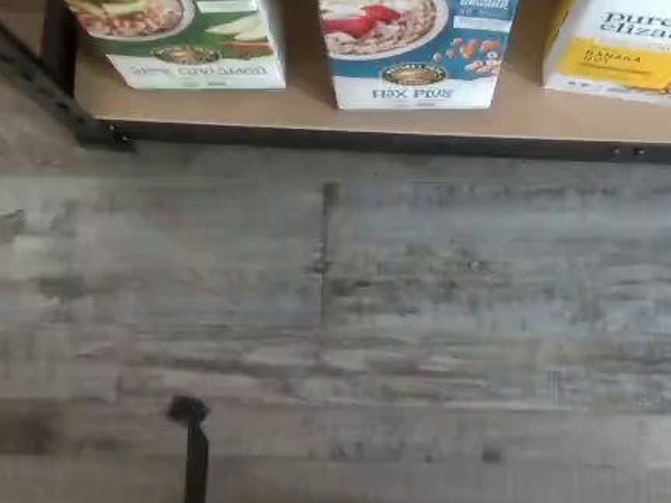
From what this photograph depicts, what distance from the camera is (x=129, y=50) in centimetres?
70.6

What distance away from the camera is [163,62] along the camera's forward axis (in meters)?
0.725

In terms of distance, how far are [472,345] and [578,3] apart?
0.319 meters

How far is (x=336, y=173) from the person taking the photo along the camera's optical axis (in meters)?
0.857

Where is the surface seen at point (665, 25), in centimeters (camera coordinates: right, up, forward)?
(21.5, 14.7, 60.8)

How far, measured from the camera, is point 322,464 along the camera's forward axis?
822 millimetres

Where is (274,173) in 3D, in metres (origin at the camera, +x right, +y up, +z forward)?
(-0.055, 0.071, 0.862)

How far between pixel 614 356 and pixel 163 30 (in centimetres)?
46.1

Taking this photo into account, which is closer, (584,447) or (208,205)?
(584,447)

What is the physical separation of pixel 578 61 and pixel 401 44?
0.141 m

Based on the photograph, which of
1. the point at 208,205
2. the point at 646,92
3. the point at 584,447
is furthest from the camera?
the point at 208,205

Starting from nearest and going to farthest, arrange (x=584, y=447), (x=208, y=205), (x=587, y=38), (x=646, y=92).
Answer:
(x=587, y=38), (x=646, y=92), (x=584, y=447), (x=208, y=205)

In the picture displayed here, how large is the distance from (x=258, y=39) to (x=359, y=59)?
0.073 m

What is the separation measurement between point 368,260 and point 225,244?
0.425 feet

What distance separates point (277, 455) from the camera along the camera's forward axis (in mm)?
827

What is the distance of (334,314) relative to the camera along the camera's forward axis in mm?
838

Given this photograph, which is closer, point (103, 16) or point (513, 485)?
point (103, 16)

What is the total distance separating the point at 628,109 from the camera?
76.7 cm

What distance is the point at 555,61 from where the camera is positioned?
718 mm

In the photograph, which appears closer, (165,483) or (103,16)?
(103,16)

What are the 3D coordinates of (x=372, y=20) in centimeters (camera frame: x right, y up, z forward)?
(2.4, 14.9, 62.1)

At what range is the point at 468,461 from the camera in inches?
31.95

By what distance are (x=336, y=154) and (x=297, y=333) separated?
0.166 metres
